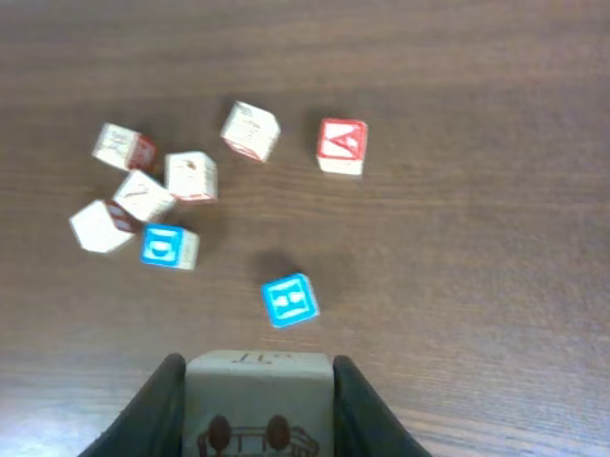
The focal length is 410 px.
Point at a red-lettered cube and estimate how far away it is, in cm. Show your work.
Position in the image: (250, 132)
Edges: (227, 119), (275, 143)
Size in the image = sqrt((275 - 227)^2 + (143 - 119)^2) = 54 px
True size ≈ 4.1 cm
Depth = focal length * true size / size in the image = 410 * 4.1 / 54 = 31.1 cm
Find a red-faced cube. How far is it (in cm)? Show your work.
Position in the image: (343, 133)
Edges: (318, 143), (365, 148)
Size in the image = sqrt((365 - 318)^2 + (148 - 143)^2) = 47 px
True size ≈ 3.2 cm
Depth = focal length * true size / size in the image = 410 * 3.2 / 47 = 27.9 cm
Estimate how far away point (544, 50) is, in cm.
29.3
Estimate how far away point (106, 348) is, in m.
0.336
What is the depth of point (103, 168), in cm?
36.3
